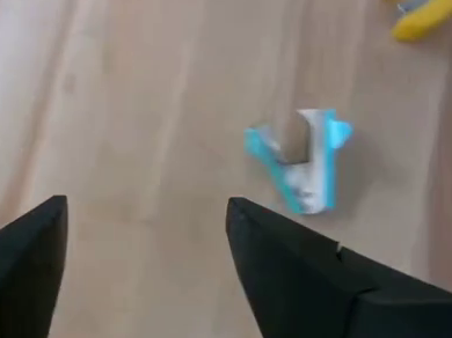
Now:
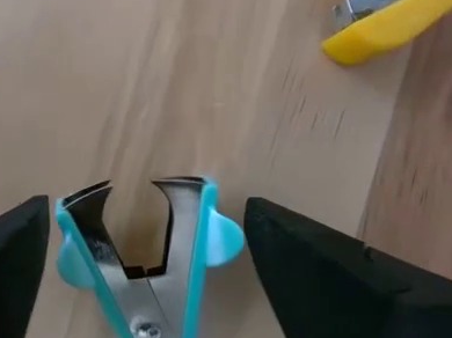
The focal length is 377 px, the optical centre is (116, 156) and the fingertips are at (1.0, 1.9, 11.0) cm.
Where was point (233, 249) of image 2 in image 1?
[346, 136]
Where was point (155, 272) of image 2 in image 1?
[304, 162]
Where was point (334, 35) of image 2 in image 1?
[395, 26]
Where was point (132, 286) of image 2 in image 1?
[292, 169]
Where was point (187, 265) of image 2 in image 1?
[320, 154]
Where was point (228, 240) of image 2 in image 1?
[343, 133]
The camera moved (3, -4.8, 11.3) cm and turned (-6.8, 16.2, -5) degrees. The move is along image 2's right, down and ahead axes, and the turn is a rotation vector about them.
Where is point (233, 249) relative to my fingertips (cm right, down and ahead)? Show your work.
In image 1: (346, 136)
Lens distortion: small
Corrected for the turn = (346, 136) rotated by (6.8, -16.2, 5) degrees = (222, 109)
Parallax in y = 109 − 249 = -140 px
Pixels from centre = 109 − 156 = -47 px
Depth = (focal length × move down − pixels from centre × move ahead) / parallax = (377 × (-4.8) − (-47) × 11.3) / (-140) = (-1809.6 − (-531.1)) / (-140) = -1278.5 / (-140) = 9.1 cm
Right of the camera = (x − centre x) × depth / focal length = (233 − 116) × 9.1 / 377 = 2.8 cm
Down from the camera = (y − centre y) × depth / focal length = (249 − 156) × 9.1 / 377 = 2.2 cm
Offset = (right, down, depth) − fingertips = (2.8, 2.2, 9.1) − (1.0, 1.9, 11.0) = (1.8, 0.3, -1.9) cm
Between the fingers? yes
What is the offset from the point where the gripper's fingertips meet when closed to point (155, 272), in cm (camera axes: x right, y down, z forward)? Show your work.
In image 1: (304, 162)
Lens distortion: small
Corrected for the turn = (304, 162) rotated by (6.8, -16.2, 5) degrees = (186, 129)
Parallax in y = 129 − 272 = -143 px
Pixels from centre = 129 − 156 = -27 px
Depth = (focal length × move down − pixels from centre × move ahead) / parallax = (377 × (-4.8) − (-27) × 11.3) / (-143) = (-1809.6 − (-305.1)) / (-143) = -1504.5 / (-143) = 10.5 cm
Right of the camera = (x − centre x) × depth / focal length = (155 − 116) × 10.5 / 377 = 1.1 cm
Down from the camera = (y − centre y) × depth / focal length = (272 − 156) × 10.5 / 377 = 3.2 cm
Offset = (right, down, depth) − fingertips = (1.1, 3.2, 10.5) − (1.0, 1.9, 11.0) = (0.1, 1.3, -0.5) cm
Between the fingers? maybe
